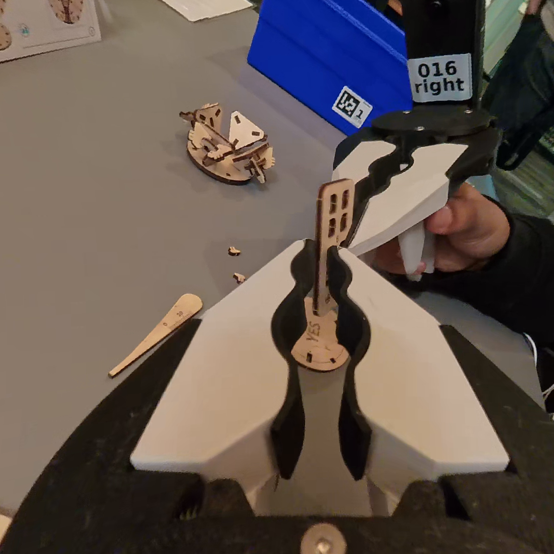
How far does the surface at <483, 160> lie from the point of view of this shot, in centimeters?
I'd say 18.5 cm.
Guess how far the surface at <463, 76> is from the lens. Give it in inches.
Around 9.0 in.
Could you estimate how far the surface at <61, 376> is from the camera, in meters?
About 0.166 m from the camera.
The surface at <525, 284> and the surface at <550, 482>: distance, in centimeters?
My estimate is 30.9 cm.
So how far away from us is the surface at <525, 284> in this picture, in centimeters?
It's 31.0 cm away.
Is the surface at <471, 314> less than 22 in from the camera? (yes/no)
Yes
